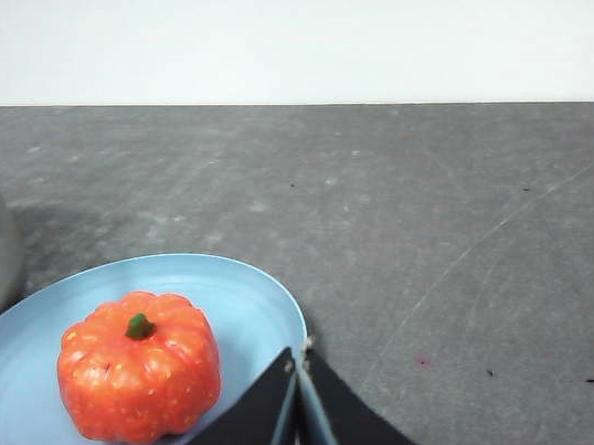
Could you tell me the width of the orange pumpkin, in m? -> Around 0.075 m.
